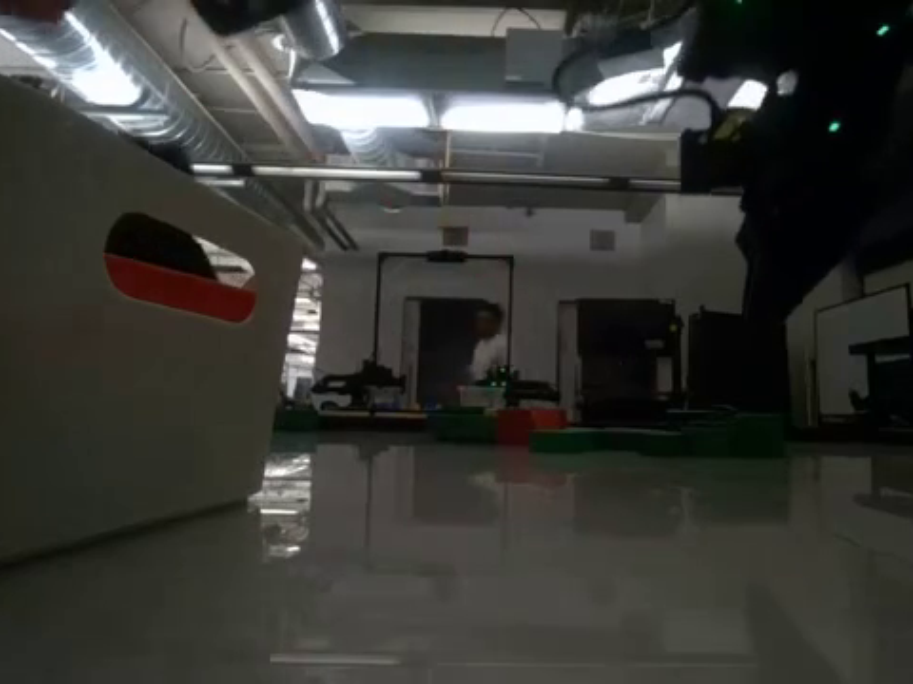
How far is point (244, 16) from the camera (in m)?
0.301
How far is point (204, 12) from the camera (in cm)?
29.6
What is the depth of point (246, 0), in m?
0.307
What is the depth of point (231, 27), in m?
0.304
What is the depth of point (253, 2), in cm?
29.9
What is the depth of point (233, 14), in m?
0.303
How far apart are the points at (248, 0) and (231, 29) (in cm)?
1.6
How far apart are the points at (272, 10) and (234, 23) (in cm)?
2.0
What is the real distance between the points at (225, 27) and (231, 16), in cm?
0.6
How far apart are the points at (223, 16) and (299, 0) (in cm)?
3.9
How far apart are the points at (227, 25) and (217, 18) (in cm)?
0.5
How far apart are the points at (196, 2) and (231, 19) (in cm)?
1.6
